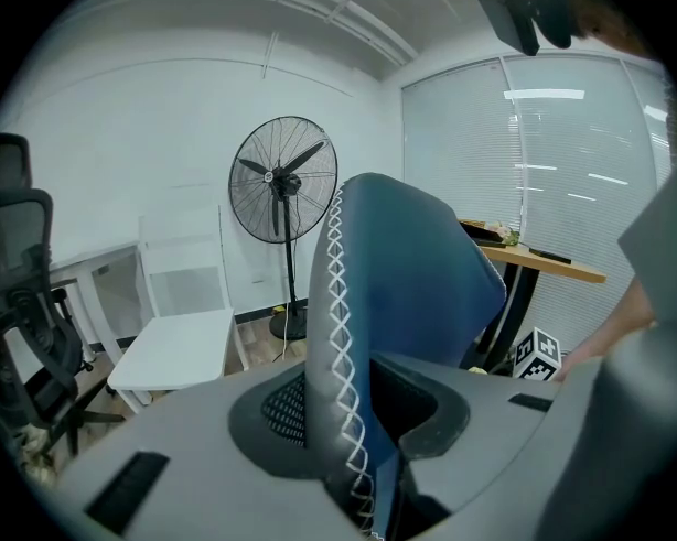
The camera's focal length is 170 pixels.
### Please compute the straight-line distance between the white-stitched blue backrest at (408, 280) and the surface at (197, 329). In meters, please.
about 0.676 meters

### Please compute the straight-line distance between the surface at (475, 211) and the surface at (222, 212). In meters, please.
about 1.862 meters

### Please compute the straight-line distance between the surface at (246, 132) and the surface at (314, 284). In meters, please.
about 1.425 meters

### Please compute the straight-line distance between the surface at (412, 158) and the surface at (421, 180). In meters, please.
about 0.256 meters

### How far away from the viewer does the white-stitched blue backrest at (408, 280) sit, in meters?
about 0.135 meters

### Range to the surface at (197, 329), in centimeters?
about 46.7 centimeters

